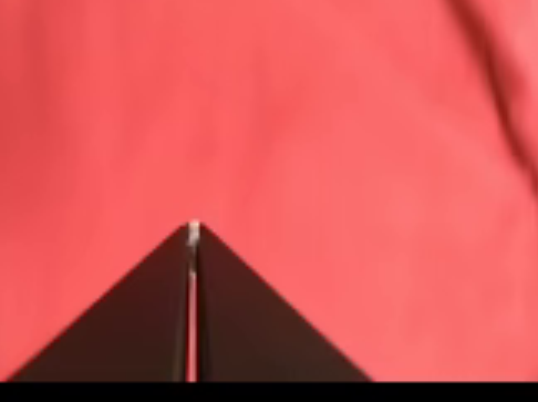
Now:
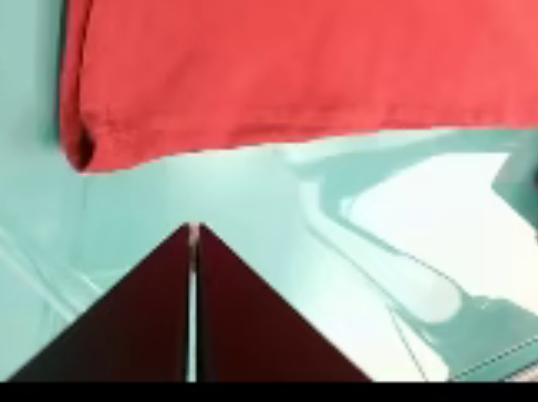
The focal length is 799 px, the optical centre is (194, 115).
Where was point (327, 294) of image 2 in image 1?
out of view
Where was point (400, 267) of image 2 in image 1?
out of view
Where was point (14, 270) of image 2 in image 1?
out of view
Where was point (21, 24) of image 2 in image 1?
out of view
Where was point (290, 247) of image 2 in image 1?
out of view
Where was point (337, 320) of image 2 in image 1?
out of view
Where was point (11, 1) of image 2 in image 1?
out of view
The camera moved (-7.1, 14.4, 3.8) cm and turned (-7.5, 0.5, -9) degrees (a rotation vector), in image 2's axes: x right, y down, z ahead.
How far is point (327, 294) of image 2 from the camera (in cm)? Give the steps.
In image 1: out of view, so can't triangulate
Depth ≈ 42.8 cm
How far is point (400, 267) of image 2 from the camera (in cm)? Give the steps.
In image 1: out of view, so can't triangulate
Depth ≈ 46.4 cm
